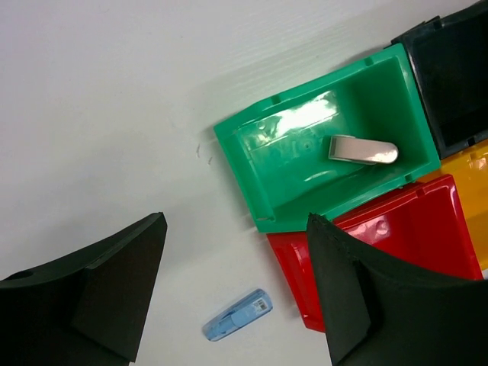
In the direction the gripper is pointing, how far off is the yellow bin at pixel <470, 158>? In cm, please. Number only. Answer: 11.5
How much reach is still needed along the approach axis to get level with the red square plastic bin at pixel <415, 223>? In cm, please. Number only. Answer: 10.0
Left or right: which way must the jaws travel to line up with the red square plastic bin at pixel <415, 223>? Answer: right
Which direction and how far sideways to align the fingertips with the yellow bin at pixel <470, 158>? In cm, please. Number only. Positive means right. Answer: +21.9
